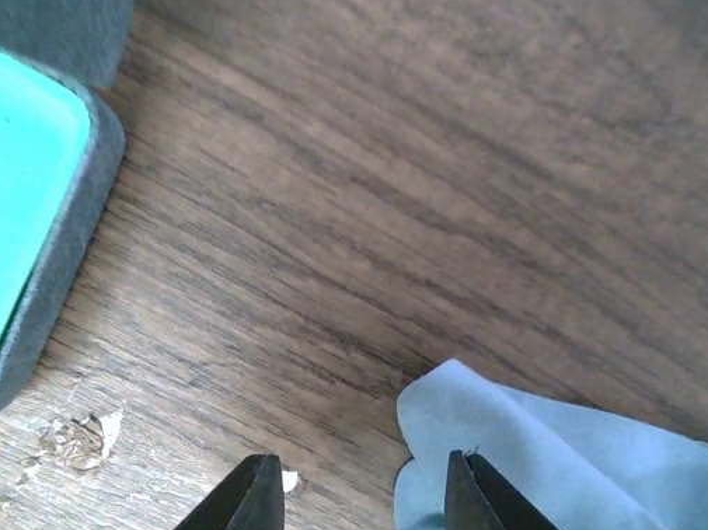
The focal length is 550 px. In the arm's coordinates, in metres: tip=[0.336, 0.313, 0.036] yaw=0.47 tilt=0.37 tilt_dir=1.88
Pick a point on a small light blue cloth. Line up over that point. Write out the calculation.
Small light blue cloth: at (652, 499)
Spot straight below the gripper: (357, 444)
Offset right in the image ~ 0.063 m
Offset up in the image ~ -0.013 m
Image right, in the arm's axes = (cos(yaw), sin(yaw)) = (cos(0.47), sin(0.47)) = (0.892, 0.453)
Image up, in the arm's axes = (-sin(yaw), cos(yaw)) = (-0.453, 0.892)
Move = offset right * image right + offset up * image up = 0.063 * (0.892, 0.453) + (-0.013) * (-0.453, 0.892) = (0.062, 0.017) m
Target = tip + move = (0.336, 0.313) + (0.062, 0.017) = (0.398, 0.330) m
Distance to move = sqrt(0.062**2 + 0.017**2) = 0.064 m
Lined up before the move (within 0.02 m)? 0.064 >= 0.02, so no
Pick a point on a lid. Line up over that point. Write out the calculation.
Lid: at (56, 9)
Spot straight below the gripper: (357, 444)
Offset right in the image ~ -0.037 m
Offset up in the image ~ 0.068 m
Image right, in the arm's axes = (cos(yaw), sin(yaw)) = (cos(0.47), sin(0.47)) = (0.892, 0.453)
Image up, in the arm's axes = (-sin(yaw), cos(yaw)) = (-0.453, 0.892)
Move = offset right * image right + offset up * image up = -0.037 * (0.892, 0.453) + 0.068 * (-0.453, 0.892) = (-0.064, 0.044) m
Target = tip + move = (0.336, 0.313) + (-0.064, 0.044) = (0.272, 0.357) m
Distance to move = sqrt((-0.064)**2 + 0.044**2) = 0.078 m
Lined up before the move (within 0.02 m)? 0.078 >= 0.02, so no
